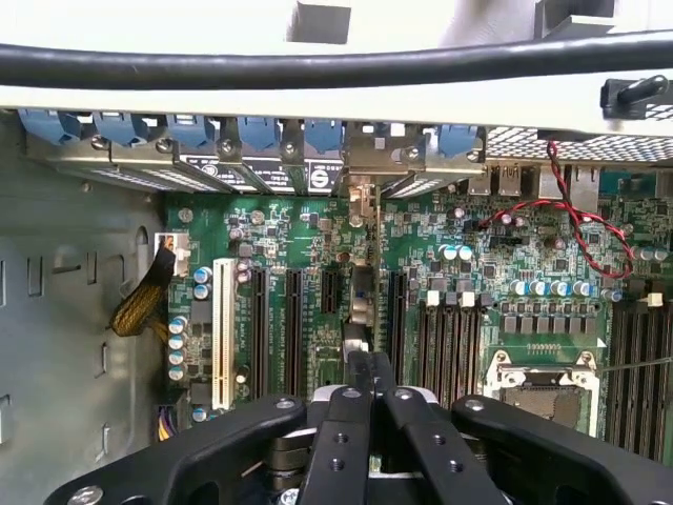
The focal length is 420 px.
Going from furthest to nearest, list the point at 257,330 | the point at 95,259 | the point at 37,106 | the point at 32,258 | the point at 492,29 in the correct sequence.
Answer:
the point at 492,29 → the point at 257,330 → the point at 95,259 → the point at 32,258 → the point at 37,106

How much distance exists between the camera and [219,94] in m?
0.09

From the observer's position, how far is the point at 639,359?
0.26 meters

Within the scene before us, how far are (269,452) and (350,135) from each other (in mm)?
97

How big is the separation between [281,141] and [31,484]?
0.14 metres

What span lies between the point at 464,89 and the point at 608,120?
1.47 inches

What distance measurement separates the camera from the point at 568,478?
0.277 feet

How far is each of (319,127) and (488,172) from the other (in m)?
0.14

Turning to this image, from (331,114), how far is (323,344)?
0.587 ft

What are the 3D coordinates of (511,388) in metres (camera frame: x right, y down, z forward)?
(0.110, 0.082, 0.256)

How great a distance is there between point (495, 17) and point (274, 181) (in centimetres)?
19.0

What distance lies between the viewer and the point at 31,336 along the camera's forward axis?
0.14 m

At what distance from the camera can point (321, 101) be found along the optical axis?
0.09 m

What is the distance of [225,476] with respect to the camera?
3.60 inches

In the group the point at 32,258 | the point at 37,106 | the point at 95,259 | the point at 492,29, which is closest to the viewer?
the point at 37,106

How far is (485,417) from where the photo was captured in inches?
3.99

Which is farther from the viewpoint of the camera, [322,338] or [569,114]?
[322,338]

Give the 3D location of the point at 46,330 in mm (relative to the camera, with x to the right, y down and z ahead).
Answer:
(-104, 26, 147)

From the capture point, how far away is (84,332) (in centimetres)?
17.2

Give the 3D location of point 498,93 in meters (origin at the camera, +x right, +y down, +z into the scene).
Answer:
(0.038, -0.038, 0.095)

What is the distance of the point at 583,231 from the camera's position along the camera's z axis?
0.26 meters

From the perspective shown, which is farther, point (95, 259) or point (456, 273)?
point (456, 273)
